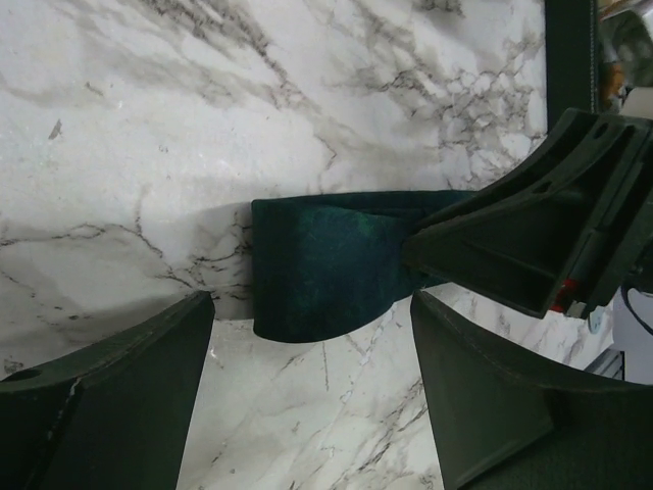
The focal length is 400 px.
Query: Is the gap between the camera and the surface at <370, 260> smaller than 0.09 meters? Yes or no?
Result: No
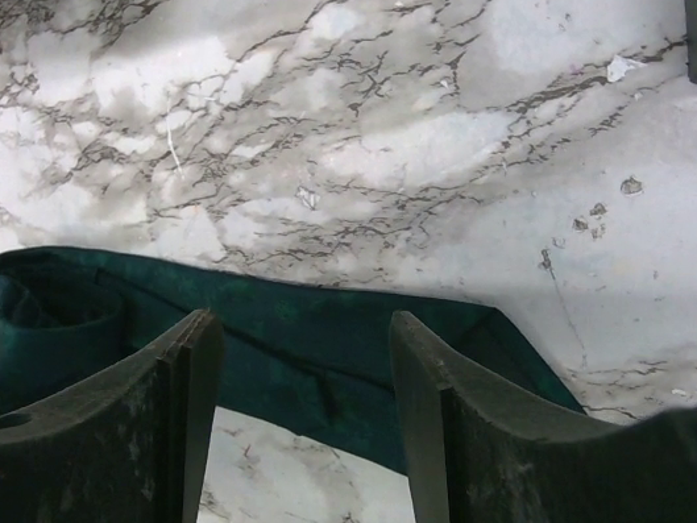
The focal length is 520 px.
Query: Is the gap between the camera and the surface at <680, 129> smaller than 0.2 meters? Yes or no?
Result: Yes
